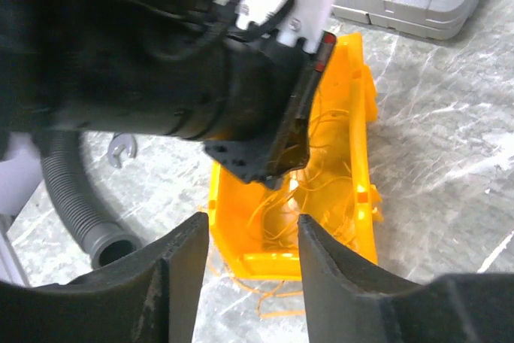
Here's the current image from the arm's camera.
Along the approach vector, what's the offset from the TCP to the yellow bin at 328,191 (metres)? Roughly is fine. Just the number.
0.10
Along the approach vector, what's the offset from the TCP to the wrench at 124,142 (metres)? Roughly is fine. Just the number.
0.23
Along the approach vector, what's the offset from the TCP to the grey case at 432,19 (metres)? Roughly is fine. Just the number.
0.19
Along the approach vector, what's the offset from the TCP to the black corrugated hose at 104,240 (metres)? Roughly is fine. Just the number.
0.09
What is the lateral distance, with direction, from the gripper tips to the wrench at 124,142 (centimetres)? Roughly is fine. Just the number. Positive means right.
-18
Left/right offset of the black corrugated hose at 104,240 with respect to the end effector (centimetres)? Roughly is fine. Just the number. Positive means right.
-16
